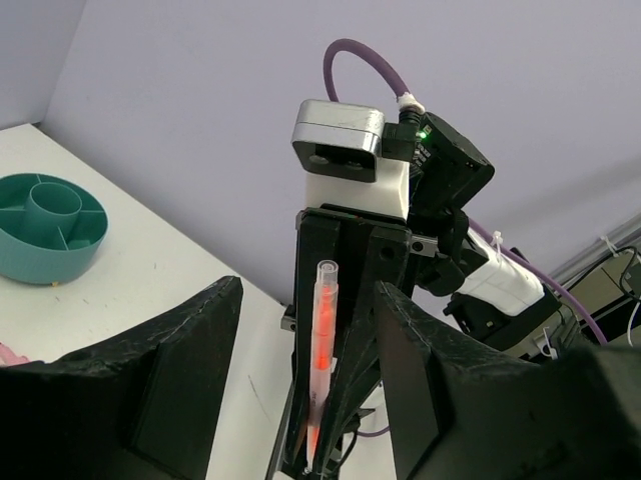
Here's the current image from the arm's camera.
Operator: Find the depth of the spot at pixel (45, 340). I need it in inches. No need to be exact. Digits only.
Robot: 20
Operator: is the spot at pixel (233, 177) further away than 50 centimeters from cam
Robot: Yes
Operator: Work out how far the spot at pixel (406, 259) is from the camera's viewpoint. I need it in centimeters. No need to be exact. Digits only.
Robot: 20
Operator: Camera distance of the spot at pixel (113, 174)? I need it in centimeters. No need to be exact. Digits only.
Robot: 84
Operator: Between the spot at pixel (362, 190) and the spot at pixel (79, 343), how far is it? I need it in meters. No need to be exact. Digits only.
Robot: 0.51
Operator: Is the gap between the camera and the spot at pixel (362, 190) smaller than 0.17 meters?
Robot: No
